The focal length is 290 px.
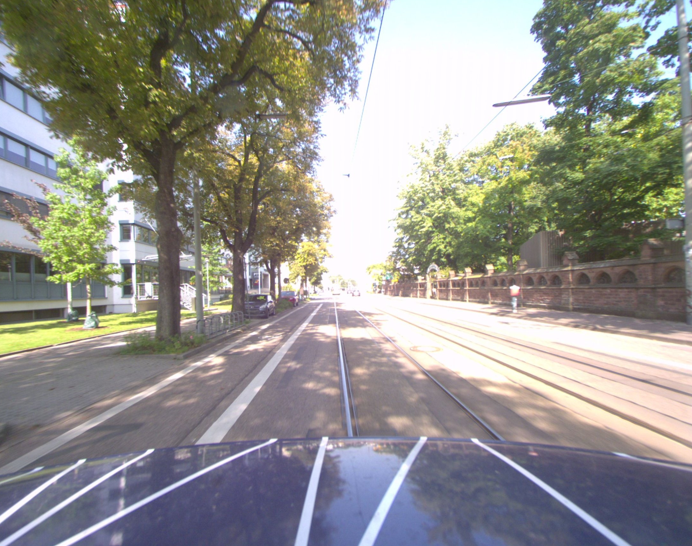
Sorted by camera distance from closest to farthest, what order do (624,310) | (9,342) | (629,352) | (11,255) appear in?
1. (629,352)
2. (9,342)
3. (624,310)
4. (11,255)

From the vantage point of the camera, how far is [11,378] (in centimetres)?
555

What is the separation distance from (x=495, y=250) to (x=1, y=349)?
32.5m

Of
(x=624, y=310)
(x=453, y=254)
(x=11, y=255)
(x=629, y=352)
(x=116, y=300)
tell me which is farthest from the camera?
(x=453, y=254)

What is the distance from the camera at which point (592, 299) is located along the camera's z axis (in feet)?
43.9

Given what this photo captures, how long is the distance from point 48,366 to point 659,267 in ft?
61.1

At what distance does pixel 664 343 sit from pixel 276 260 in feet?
67.3

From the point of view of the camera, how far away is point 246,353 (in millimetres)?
7633

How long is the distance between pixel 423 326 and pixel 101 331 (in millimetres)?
13525

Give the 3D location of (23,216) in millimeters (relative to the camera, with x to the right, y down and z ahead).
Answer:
(-14680, -2571, 12390)

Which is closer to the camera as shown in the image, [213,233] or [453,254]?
[213,233]

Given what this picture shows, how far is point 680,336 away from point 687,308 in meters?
1.86

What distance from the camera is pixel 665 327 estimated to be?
972 cm

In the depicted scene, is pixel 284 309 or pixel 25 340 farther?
pixel 284 309

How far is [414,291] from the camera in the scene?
41.4 meters

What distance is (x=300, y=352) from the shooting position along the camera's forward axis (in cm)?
753

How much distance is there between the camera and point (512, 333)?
9.87 m

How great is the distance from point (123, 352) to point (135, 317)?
12.9m

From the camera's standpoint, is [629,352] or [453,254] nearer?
[629,352]

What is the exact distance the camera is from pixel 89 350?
27.0 ft

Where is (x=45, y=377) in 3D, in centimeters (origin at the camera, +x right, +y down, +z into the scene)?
(-641, 222, 561)

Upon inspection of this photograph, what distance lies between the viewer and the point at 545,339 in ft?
28.5

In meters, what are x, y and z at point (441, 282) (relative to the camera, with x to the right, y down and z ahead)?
(9.85, 1.06, 31.20)
